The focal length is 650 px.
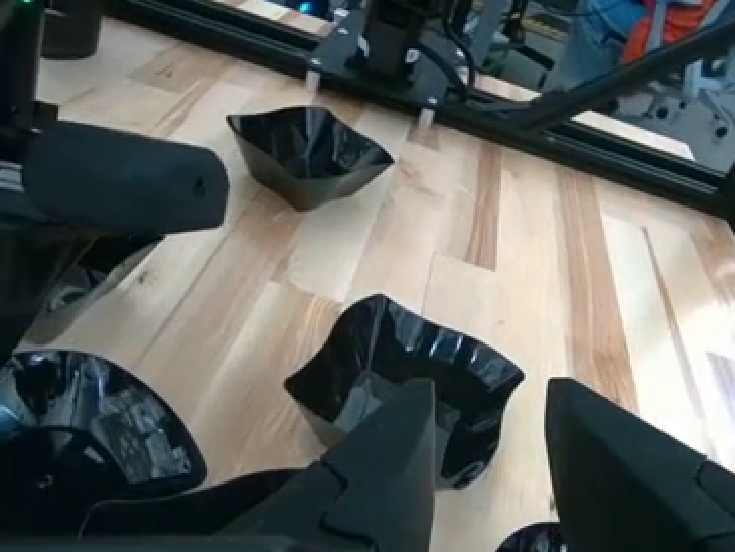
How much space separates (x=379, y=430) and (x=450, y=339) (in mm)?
230

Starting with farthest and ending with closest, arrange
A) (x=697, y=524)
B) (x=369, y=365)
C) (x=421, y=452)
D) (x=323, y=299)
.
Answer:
(x=323, y=299) → (x=369, y=365) → (x=421, y=452) → (x=697, y=524)

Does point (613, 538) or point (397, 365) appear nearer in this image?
point (613, 538)

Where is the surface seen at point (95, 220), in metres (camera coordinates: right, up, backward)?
(-0.080, 0.016, -0.203)

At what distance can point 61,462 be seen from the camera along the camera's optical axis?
9.66 inches

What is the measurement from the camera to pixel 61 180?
199mm

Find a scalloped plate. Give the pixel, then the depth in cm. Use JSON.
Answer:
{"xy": [399, 365], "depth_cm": 31.6}

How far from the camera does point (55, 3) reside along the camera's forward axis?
483 mm

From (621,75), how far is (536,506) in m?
0.398

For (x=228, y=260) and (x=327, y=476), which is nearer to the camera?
(x=327, y=476)

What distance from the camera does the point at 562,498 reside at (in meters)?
0.092

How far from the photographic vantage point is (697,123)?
3250mm

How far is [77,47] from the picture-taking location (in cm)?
51.4

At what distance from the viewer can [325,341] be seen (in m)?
0.302

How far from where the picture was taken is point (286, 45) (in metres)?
0.616

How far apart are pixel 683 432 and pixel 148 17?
1.800 feet

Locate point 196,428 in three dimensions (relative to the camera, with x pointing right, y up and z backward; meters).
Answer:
(-0.070, -0.063, -0.275)

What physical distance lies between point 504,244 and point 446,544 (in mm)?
242
